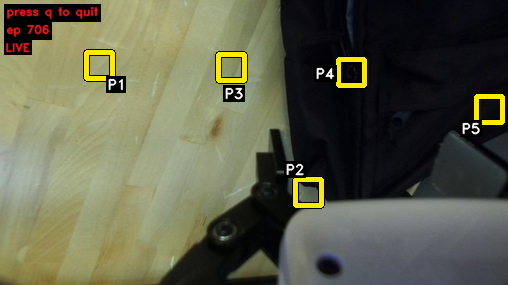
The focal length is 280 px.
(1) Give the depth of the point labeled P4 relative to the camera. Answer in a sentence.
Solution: The z-distance from the camera to the point labeled P4 is 23.3 cm.
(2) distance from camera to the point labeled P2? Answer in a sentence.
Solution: The point labeled P2 has a depth from the camera of 38.5 cm.
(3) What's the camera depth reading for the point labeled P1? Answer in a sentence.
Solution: In this image, the depth of the point labeled P1 is roughly 20.6 cm.
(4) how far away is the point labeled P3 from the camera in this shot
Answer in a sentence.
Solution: The z-distance from the camera to the point labeled P3 is 25.8 cm.
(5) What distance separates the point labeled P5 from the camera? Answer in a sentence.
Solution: The distance between the camera and the point labeled P5 comes out to 23.9 cm.
